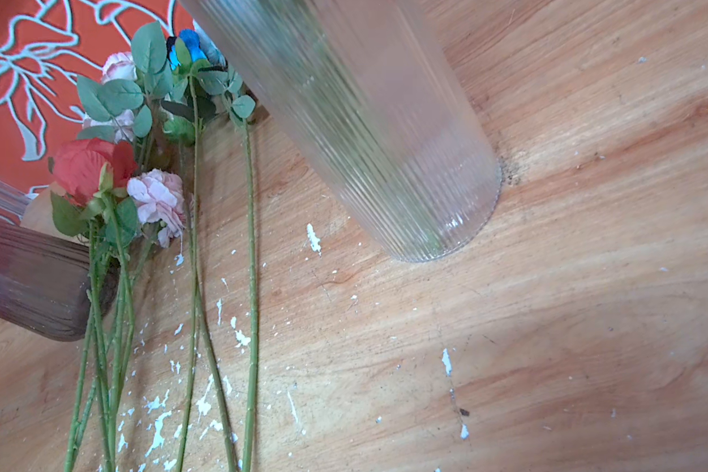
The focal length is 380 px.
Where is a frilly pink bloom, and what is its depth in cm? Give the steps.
Position in the image: (155, 188)
Endpoints: (138, 216), (183, 199)
Apparent span = sqrt((183 - 138)**2 + (216 - 199)**2) = 48 px
Real span ~ 4.5 cm
Depth = focal length * real span / apparent span = 380 * 4.5 / 48 = 35.6 cm
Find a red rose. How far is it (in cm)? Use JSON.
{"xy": [83, 158], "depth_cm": 36.0}
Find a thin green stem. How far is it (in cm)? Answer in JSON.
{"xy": [253, 259], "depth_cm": 31.7}
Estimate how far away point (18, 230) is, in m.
0.386
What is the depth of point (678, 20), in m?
0.199
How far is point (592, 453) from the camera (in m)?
0.155
